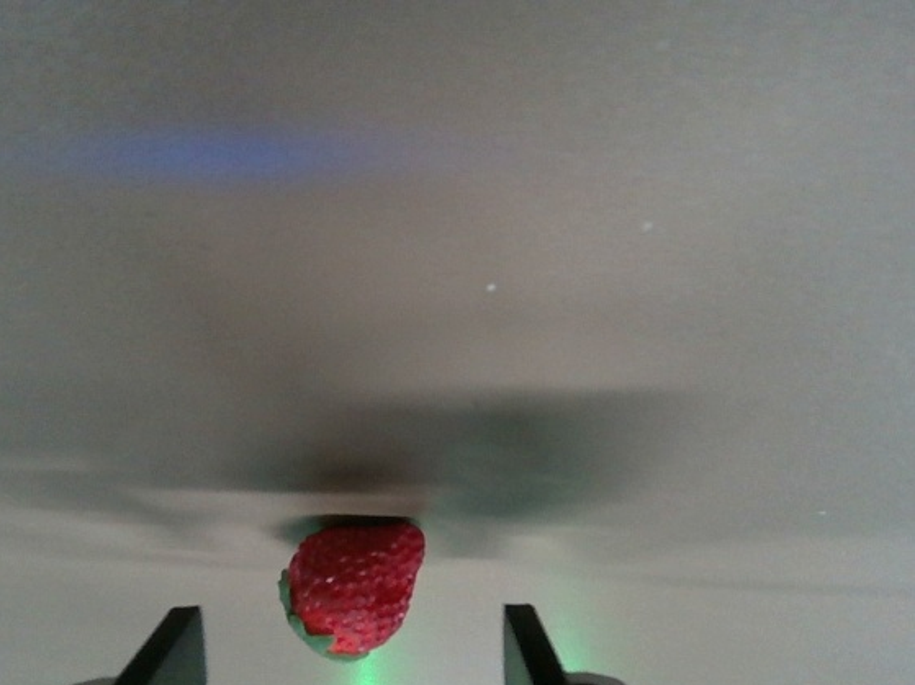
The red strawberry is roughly 3 cm across.
